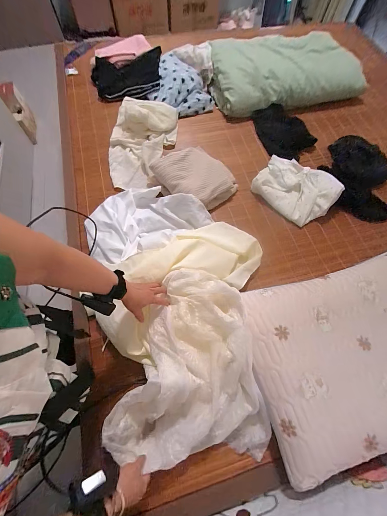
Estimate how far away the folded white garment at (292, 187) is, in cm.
82.7
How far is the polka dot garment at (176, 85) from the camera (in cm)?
99.6
